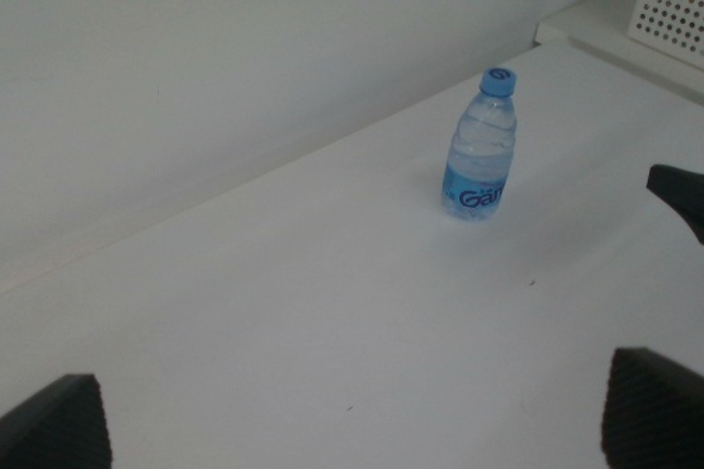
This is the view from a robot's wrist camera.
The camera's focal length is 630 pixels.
Hey, how wide's the bottle at pixel (481,148) (centimetres)? Round it. Return JSON.
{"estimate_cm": 6}

The bottle at pixel (481,148): how long (centimetres)? Round it. Return JSON.
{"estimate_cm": 16}

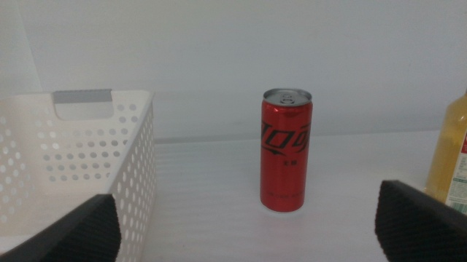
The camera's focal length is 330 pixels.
Hey, how wide's the red can at pixel (287,148) (centimetres)? Round it. Return JSON.
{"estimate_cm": 5}

The red can at pixel (287,148): how long (centimetres)? Round it. Return JSON.
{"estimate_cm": 15}

